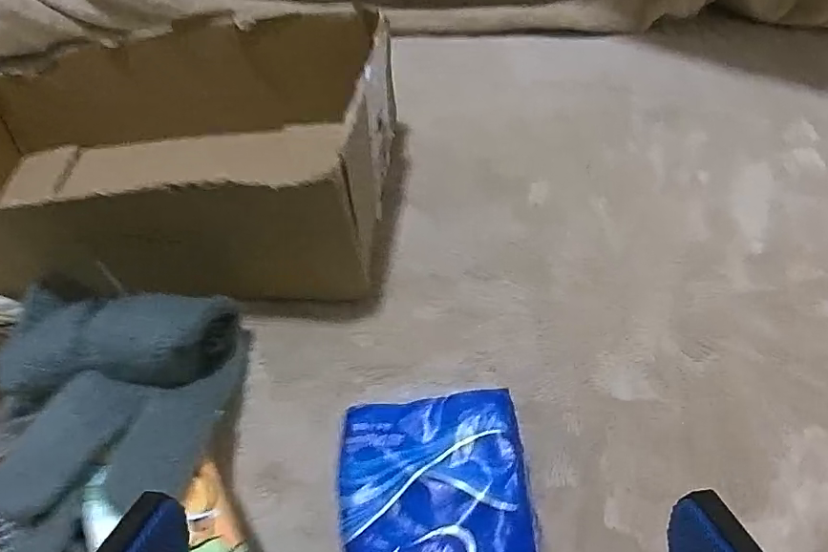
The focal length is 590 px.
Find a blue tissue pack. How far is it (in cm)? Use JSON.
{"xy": [441, 517], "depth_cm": 16.7}
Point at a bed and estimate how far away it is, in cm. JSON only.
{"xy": [818, 320], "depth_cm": 21.2}
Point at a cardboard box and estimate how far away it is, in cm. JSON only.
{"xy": [170, 196], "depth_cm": 17.9}
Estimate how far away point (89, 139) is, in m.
0.298
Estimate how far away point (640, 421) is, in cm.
19.5
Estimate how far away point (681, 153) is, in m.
0.274
